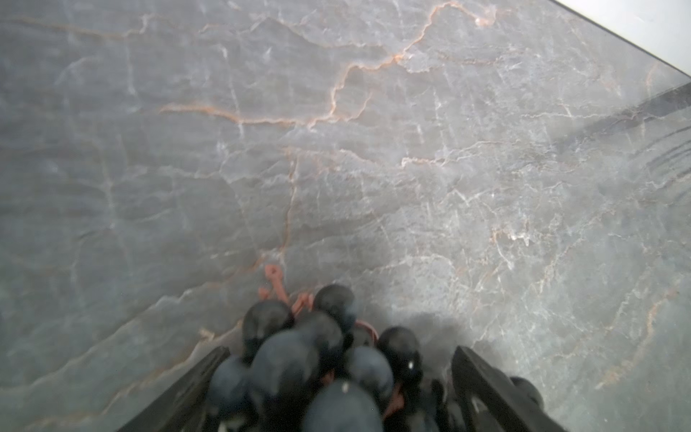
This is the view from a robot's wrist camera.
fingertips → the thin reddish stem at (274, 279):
1.7 inches
